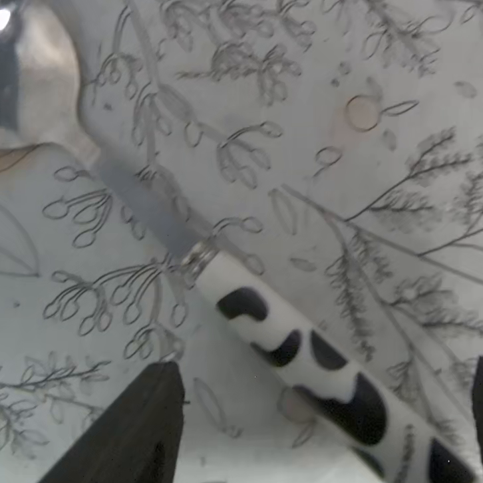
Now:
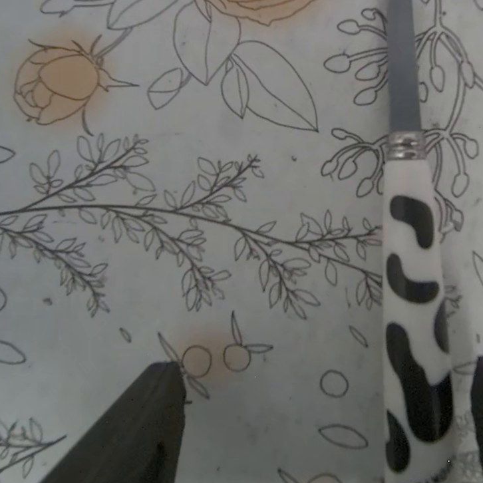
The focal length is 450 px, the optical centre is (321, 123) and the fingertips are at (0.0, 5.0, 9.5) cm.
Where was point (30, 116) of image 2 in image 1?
out of view
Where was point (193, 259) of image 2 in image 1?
out of view
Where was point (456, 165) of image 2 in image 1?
[175, 296]
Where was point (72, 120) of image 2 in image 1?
out of view
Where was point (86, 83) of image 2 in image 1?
out of view
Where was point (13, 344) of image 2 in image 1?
out of view
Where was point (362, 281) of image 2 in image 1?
[87, 416]
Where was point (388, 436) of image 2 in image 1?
out of view
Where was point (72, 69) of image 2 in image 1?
out of view
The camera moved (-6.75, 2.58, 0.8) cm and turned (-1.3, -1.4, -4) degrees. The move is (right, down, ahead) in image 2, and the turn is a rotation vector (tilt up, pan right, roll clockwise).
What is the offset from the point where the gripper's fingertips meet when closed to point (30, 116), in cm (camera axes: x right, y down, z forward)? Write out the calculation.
In image 1: out of view, so can't triangulate
Depth by eye: about 10.2 cm
Right of the camera = (x - centre x) * depth / focal length = (30 - 321) * 10.2 / 450 = -6.6 cm
Down from the camera = (y - centre y) * depth / focal length = (116 - 123) * 10.2 / 450 = -0.2 cm
Offset = (right, down, depth) - fingertips = (-6.6, -0.2, 10.2) - (0.0, 5.0, 9.5) = (-6.6, -5.2, 0.7) cm
If I closed now, would that point be between the fingertips? no
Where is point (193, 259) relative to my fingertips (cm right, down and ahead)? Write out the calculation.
In image 1: out of view, so can't triangulate
Depth by eye: about 10.2 cm
Right of the camera: about -2.9 cm
Down from the camera: about 2.9 cm
Offset = (right, down, depth) - fingertips = (-2.9, 2.9, 10.2) - (0.0, 5.0, 9.5) = (-2.9, -2.1, 0.7) cm
If I closed now, would that point be between the fingertips? no
